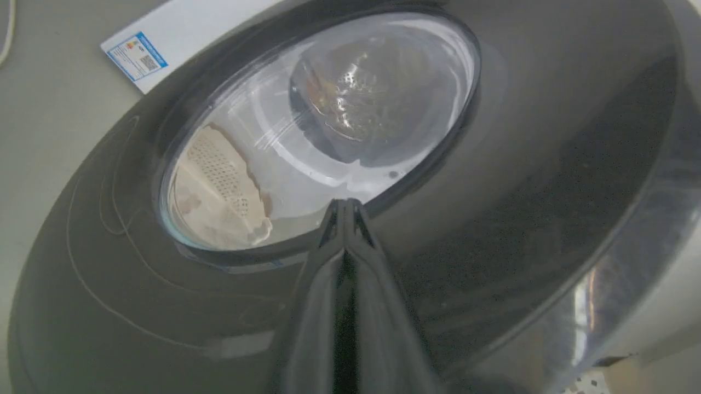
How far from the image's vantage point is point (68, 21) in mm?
444

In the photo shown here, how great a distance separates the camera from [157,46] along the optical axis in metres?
0.49

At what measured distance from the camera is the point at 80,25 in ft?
1.51

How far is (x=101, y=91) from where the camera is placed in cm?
48.9

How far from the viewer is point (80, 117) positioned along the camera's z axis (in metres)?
0.46

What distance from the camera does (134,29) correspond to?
509 mm

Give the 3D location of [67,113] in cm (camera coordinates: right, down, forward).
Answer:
(-48.7, -13.6, 43.7)

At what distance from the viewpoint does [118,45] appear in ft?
1.68

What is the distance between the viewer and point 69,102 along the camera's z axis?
44.1cm

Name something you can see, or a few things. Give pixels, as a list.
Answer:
- door (520,218)
